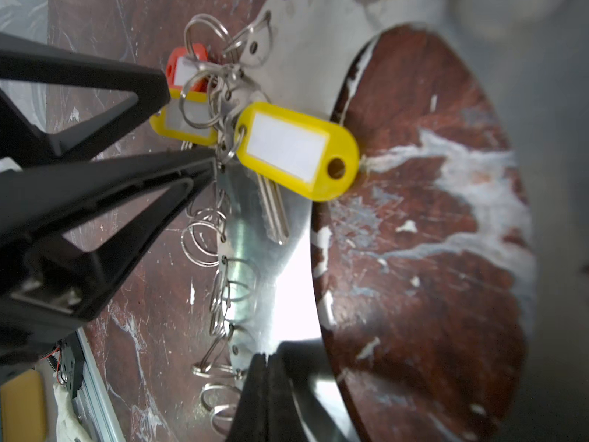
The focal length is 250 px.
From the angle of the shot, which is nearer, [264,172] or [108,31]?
[264,172]

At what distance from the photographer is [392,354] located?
76 millimetres

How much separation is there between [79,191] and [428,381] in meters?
0.104

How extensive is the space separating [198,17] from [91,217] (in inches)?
4.51

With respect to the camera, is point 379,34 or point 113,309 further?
point 113,309

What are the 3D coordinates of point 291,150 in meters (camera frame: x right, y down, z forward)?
(-0.002, -0.021, 0.081)

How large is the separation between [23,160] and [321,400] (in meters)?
0.154

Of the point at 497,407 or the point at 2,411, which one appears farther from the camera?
the point at 2,411

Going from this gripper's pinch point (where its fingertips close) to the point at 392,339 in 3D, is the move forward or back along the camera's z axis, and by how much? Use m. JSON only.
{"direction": "back", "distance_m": 0.017}

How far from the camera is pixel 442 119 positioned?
6.8cm

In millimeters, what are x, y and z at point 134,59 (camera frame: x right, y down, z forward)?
(-119, -112, 171)

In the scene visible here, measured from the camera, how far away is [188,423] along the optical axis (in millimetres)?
141

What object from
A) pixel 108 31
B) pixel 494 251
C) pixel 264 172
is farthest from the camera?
pixel 108 31

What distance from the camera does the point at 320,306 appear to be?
0.290 feet

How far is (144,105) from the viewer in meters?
0.111

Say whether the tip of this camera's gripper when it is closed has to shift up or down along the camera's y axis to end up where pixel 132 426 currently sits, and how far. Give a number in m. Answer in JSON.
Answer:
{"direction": "down", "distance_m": 0.112}

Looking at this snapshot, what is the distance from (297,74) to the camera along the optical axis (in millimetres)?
90

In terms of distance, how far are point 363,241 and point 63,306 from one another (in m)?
0.101

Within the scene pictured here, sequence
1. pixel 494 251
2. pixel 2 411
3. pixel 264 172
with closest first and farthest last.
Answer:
1. pixel 494 251
2. pixel 264 172
3. pixel 2 411

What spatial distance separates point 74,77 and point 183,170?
0.181 ft

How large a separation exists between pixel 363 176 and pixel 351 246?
2.1cm

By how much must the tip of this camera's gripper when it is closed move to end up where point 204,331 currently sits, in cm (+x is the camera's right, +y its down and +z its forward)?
(-3.5, 0.4, 3.5)

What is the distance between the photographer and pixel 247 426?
60 millimetres

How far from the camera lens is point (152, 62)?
0.155 metres

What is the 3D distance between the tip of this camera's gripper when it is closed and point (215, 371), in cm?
4.7

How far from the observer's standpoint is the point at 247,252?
4.21 inches

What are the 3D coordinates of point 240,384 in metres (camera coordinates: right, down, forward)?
(-0.025, 0.071, 0.113)
